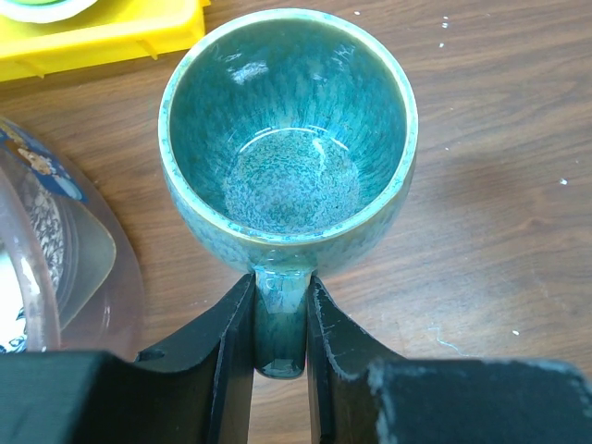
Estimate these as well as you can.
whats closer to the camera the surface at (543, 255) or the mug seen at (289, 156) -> the mug seen at (289, 156)
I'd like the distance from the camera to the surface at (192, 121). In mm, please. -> approximately 143 mm
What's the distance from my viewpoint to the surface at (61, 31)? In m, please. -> approximately 0.361 m
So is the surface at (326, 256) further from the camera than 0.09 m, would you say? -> yes
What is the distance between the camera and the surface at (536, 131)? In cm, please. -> approximately 32.0 cm
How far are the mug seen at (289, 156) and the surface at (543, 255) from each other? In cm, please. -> approximately 26.8 cm
